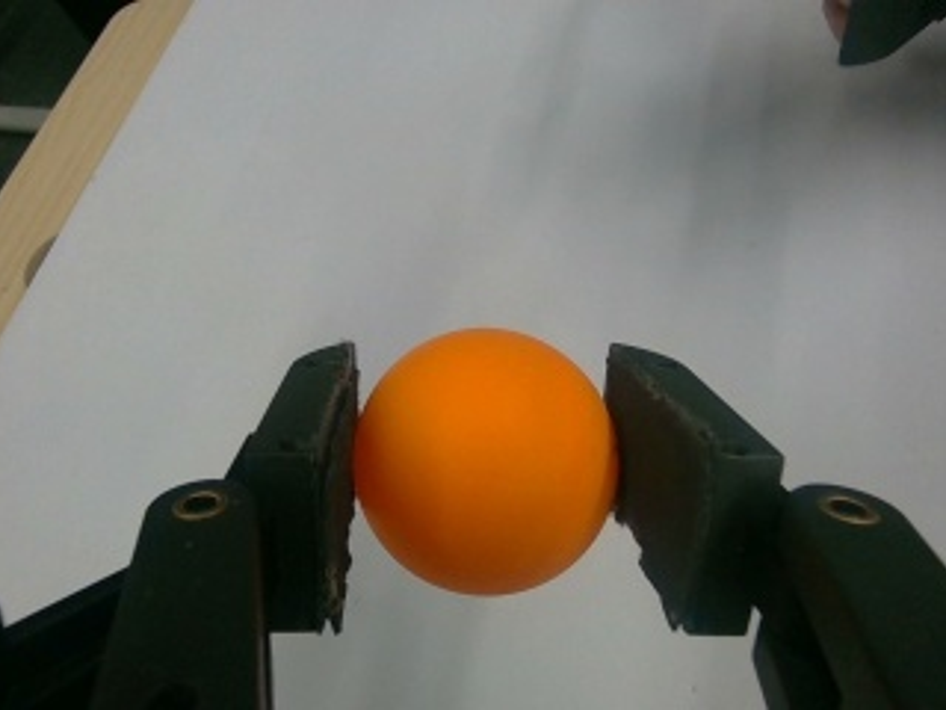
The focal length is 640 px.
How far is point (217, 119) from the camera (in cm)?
40.1
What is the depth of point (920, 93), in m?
0.304
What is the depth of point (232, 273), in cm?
34.6
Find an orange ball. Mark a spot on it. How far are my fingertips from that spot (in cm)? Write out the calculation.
Where the fingertips would meet: at (480, 397), depth ≈ 11.4 cm
Orange ball: at (483, 457), depth ≈ 7.5 cm
Ahead = object depth - fingertip depth = 7.5 - 11.4 = -3.9 cm
Right of the fingertips ≈ -0.3 cm
Down from the fingertips ≈ 0.4 cm
Total distance = √(ahead² + right² + down²) = √((-3.9)² + (-0.3)² + 0.4²) = 3.9 cm
